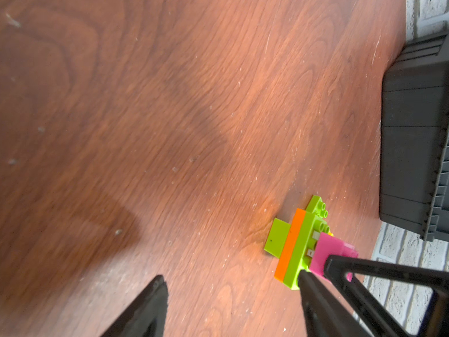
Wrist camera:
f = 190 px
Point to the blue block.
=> Not found
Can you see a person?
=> No
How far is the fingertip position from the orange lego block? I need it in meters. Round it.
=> 0.10
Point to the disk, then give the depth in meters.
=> Not found
